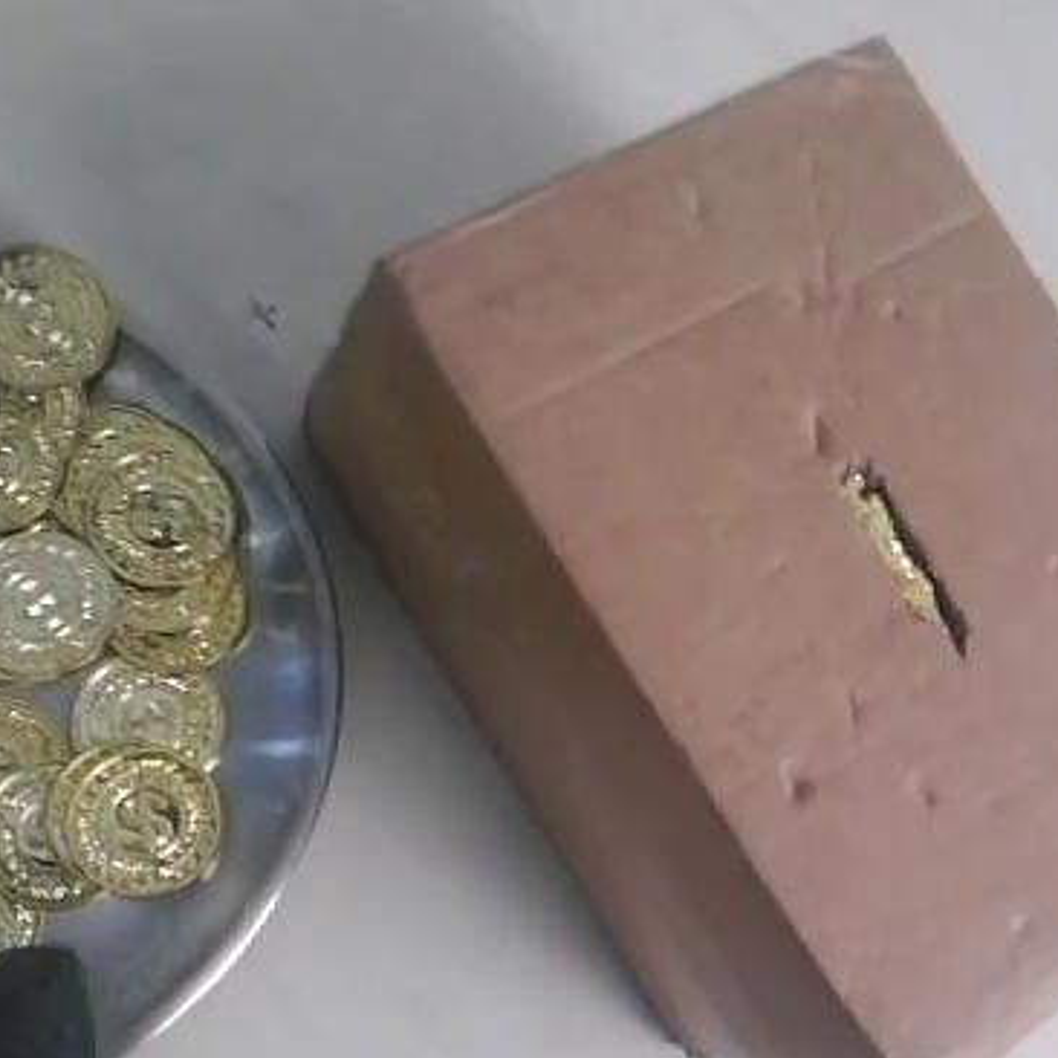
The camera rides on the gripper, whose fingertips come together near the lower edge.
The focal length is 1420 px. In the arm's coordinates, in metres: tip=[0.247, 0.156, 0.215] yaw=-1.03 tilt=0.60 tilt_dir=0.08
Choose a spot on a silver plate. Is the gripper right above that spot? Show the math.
Silver plate: pixel (157, 955)
Going straight down, the gripper lands at: (283, 933)
Error right in the image ≈ -0.028 m
Error up in the image ≈ -0.004 m
Image right, in the arm's axes = (cos(yaw), sin(yaw)) = (cos(-1.03), sin(-1.03)) = (0.515, -0.857)
Image up, in the arm's axes = (-sin(yaw), cos(yaw)) = (0.857, 0.515)
Move = error right × image right + error up × image up = -0.028 × (0.515, -0.857) + (-0.004) × (0.857, 0.515) = (-0.018, 0.022) m
Target = tip + move = (0.247, 0.156) + (-0.018, 0.022) = (0.229, 0.178) m
Distance to move = √((-0.018)² + 0.022²) = 0.028 m
Lined up (within 0.02 m)? 0.028 ≥ 0.02, so no
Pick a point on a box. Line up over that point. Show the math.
Box: pixel (842, 634)
Going straight down, the gripper lands at: (283, 933)
Error right in the image ≈ 0.095 m
Error up in the image ≈ 0.062 m
Image right, in the arm's axes = (cos(yaw), sin(yaw)) = (cos(-1.03), sin(-1.03)) = (0.515, -0.857)
Image up, in the arm's axes = (-sin(yaw), cos(yaw)) = (0.857, 0.515)
Move = error right × image right + error up × image up = 0.095 × (0.515, -0.857) + 0.062 × (0.857, 0.515) = (0.102, -0.049) m
Target = tip + move = (0.247, 0.156) + (0.102, -0.049) = (0.349, 0.107) m
Distance to move = √(0.102² + (-0.049)²) = 0.113 m
Lined up before the move (within 0.02 m)? 0.113 ≥ 0.02, so no
